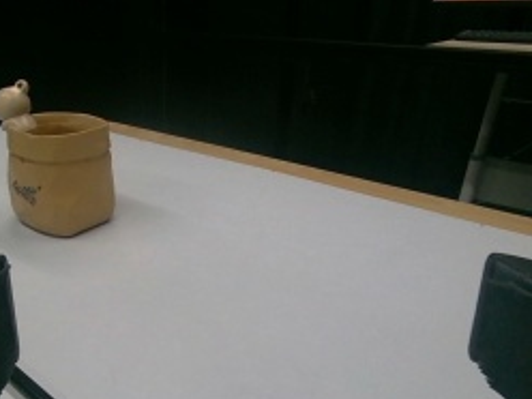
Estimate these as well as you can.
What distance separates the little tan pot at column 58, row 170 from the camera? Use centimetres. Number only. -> 32.7
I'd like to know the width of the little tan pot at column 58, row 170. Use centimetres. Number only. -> 7.3
